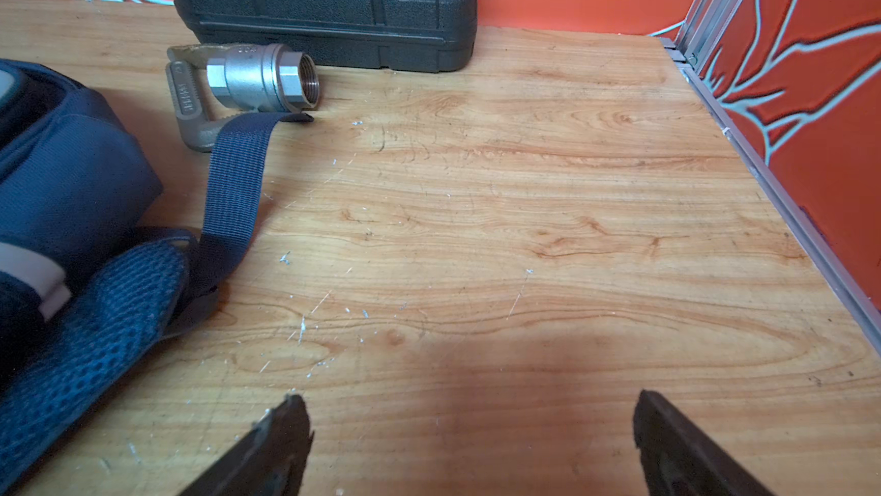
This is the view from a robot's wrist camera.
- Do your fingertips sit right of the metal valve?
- yes
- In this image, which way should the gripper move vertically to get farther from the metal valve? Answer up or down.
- down
